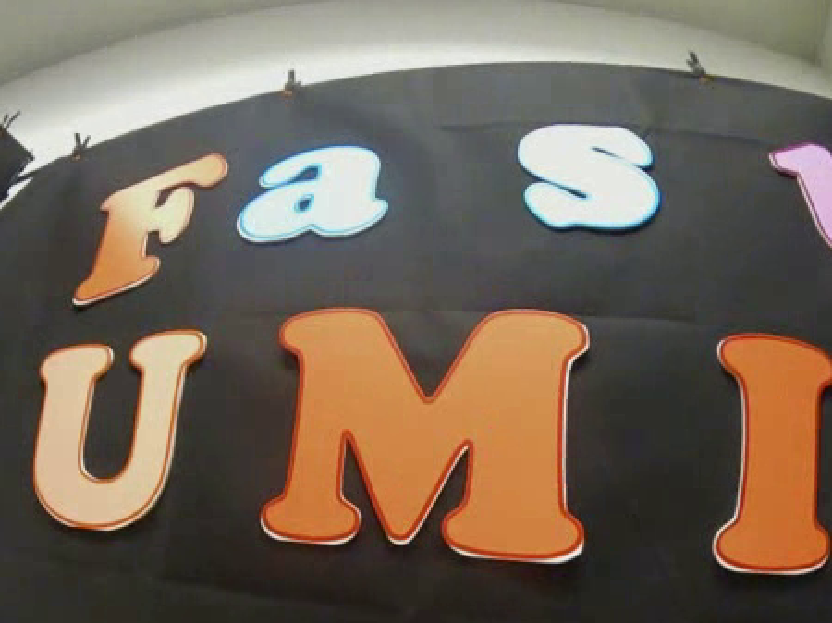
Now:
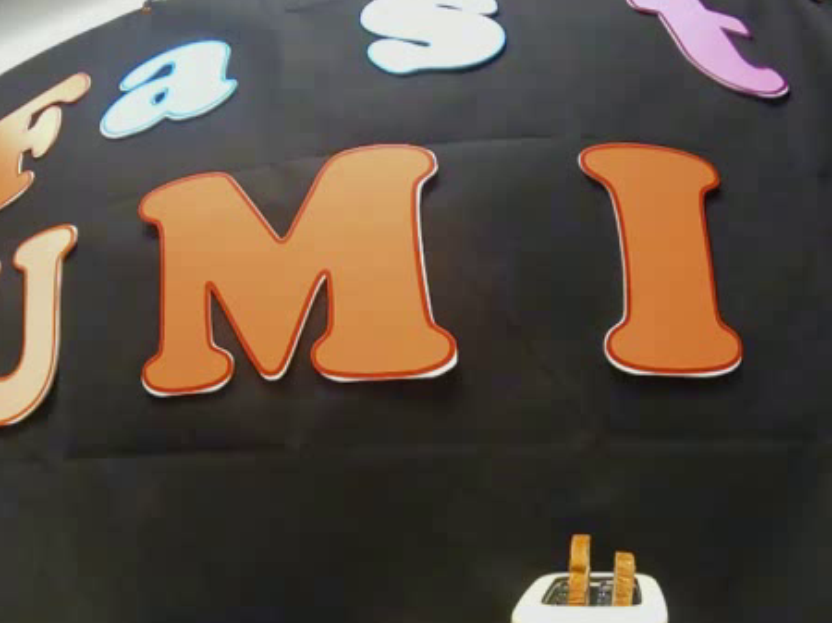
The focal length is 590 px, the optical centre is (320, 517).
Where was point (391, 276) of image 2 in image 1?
[532, 456]
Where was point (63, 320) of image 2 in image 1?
[179, 434]
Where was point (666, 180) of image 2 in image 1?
[791, 375]
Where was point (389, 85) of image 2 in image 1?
[543, 238]
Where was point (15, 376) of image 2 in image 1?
[116, 481]
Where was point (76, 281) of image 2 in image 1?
[198, 395]
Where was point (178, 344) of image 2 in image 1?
[305, 490]
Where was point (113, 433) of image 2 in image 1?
[216, 562]
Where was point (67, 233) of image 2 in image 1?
[195, 341]
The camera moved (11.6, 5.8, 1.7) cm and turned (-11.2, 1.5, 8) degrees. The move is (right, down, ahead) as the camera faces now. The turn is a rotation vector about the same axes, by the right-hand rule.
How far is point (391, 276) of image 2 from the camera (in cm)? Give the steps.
Match in image 1: (532, 456)
Lens distortion: too large to triangulate
Estimated depth ≈ 57.1 cm
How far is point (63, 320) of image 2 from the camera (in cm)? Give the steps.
Match in image 1: (179, 434)
Lens distortion: too large to triangulate
Estimated depth ≈ 71.7 cm
